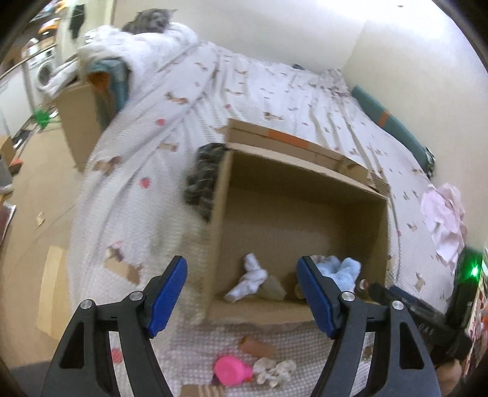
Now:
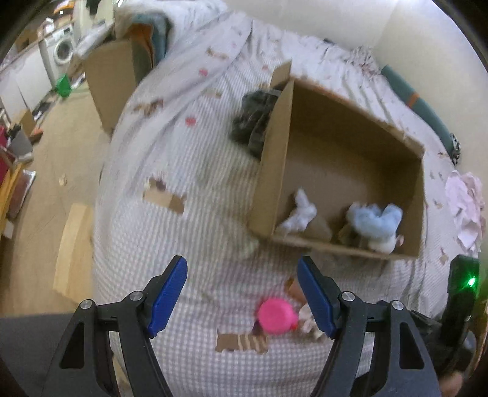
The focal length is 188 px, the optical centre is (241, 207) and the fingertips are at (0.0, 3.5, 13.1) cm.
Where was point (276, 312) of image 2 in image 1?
[229, 369]
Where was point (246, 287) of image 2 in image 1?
[201, 348]
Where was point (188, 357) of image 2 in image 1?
out of view
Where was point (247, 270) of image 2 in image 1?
[200, 333]
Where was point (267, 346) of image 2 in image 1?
[225, 395]
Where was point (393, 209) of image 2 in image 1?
[351, 262]
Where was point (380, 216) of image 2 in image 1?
[336, 273]
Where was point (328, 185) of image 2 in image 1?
[281, 243]
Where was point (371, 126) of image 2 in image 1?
[323, 178]
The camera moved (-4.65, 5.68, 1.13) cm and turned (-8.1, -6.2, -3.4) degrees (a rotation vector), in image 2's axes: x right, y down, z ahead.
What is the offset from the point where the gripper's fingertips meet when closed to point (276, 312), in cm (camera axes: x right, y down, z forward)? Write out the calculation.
In image 1: (229, 369)
Lens distortion: too large to triangulate
Depth by eye ≈ 19.0 cm
Right of the camera ≈ 4.0 cm
Down from the camera ≈ 12.0 cm
Offset = (right, down, depth) - fingertips = (4.0, 12.0, 19.0) - (0.0, 3.5, 13.1) = (4.0, 8.5, 5.9) cm
Between the fingers? no
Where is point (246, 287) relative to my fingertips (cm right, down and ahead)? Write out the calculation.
In image 1: (201, 348)
Lens distortion: too large to triangulate
Depth by eye ≈ 21.3 cm
Right of the camera ≈ 0.5 cm
Down from the camera ≈ 9.6 cm
Offset = (right, down, depth) - fingertips = (0.5, 9.6, 21.3) - (0.0, 3.5, 13.1) = (0.5, 6.1, 8.2) cm
Between the fingers? no
